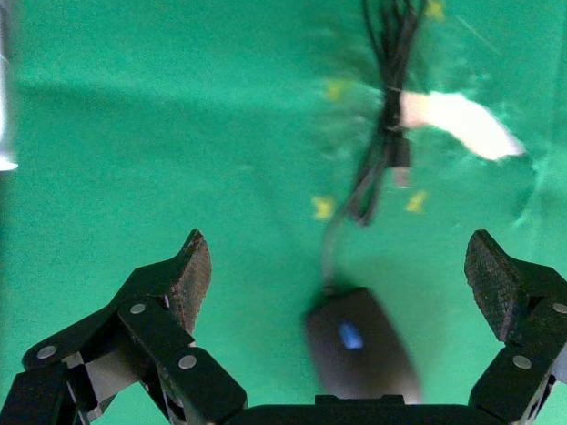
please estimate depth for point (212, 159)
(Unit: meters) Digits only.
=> 0.243
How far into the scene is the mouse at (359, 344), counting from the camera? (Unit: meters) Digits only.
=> 0.240
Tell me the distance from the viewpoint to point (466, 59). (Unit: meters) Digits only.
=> 0.250
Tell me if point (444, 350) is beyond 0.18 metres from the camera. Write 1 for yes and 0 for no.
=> 1
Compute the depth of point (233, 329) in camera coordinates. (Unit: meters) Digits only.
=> 0.254
